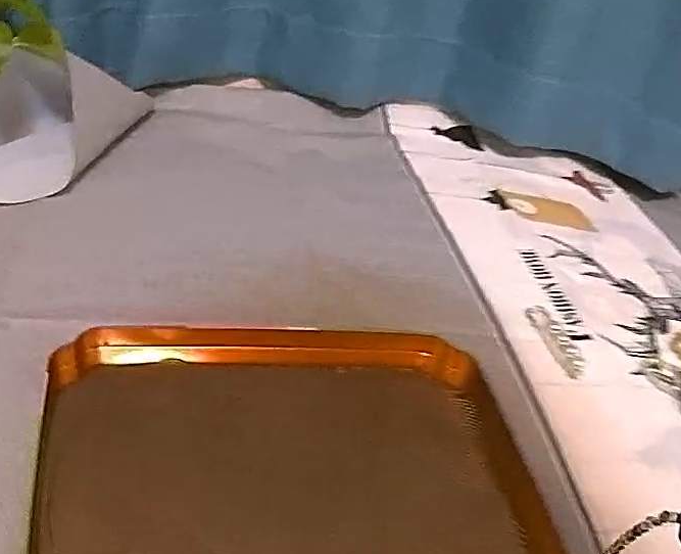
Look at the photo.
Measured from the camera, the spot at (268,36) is 70.4 centimetres away.
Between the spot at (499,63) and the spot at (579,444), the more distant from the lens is the spot at (499,63).
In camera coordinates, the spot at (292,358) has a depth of 37.5 centimetres.
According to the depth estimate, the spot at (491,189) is 65.9 centimetres from the camera.
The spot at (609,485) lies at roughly 34.3 centimetres from the camera.
